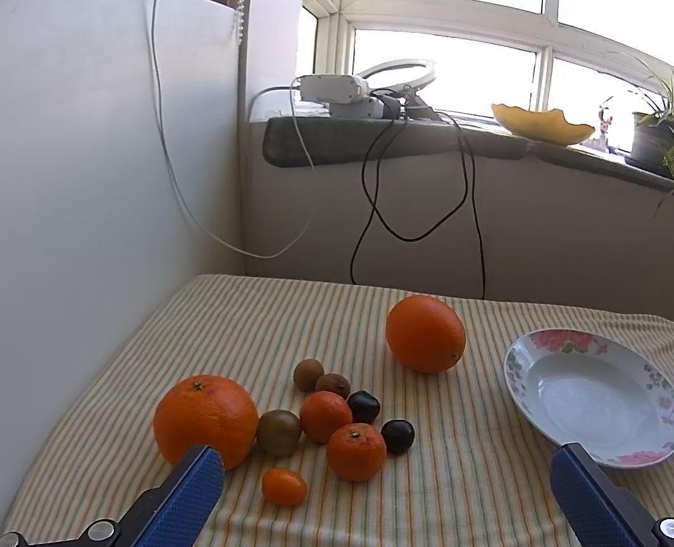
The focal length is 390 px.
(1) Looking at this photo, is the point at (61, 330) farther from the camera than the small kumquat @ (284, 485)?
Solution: yes
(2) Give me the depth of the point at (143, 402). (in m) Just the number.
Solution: 0.288
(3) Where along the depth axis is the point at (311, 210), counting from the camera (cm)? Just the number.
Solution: 63.3
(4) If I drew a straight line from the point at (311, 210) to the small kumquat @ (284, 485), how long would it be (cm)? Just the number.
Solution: 48.4
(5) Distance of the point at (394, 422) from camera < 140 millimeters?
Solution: no
